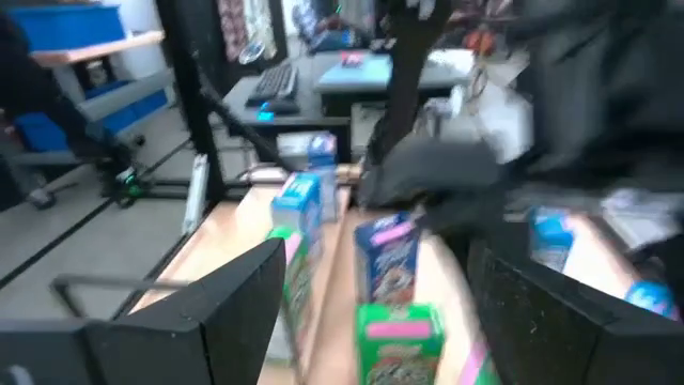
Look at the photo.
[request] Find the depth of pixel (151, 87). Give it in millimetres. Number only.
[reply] 2617
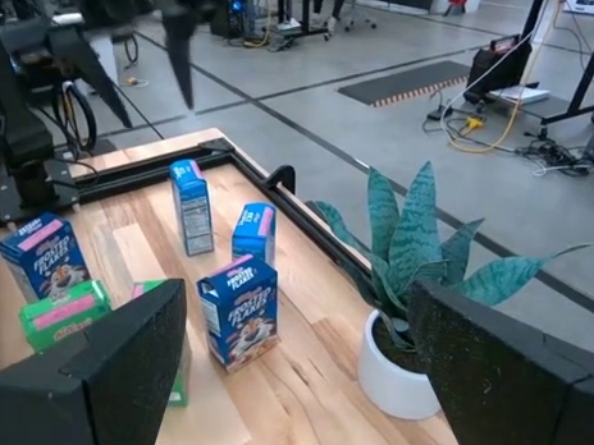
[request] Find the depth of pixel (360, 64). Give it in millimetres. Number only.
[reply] 4453
